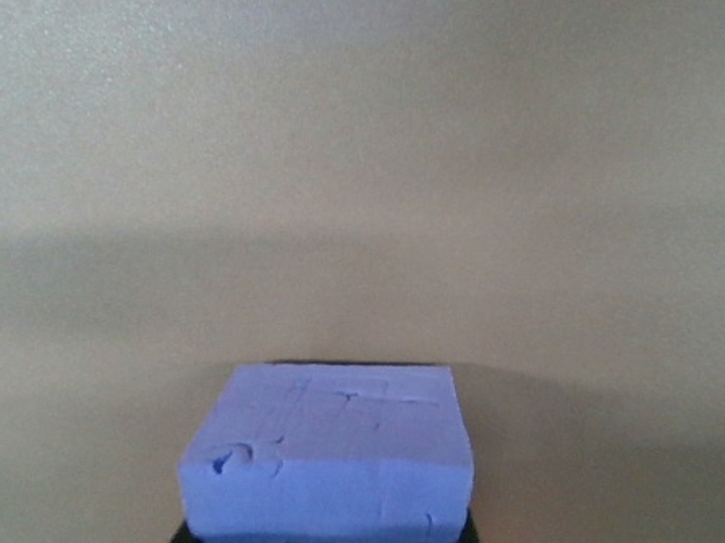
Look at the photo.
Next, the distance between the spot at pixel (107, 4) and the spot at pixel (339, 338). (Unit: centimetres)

11.0 centimetres.

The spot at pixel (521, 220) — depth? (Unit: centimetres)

17.2 centimetres.

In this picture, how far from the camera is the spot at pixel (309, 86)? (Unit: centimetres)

17.1 centimetres.

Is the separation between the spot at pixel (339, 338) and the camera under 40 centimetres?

Yep.

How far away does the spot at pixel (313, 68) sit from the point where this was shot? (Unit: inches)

6.7 inches.

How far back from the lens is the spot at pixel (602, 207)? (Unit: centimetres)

17.0 centimetres.

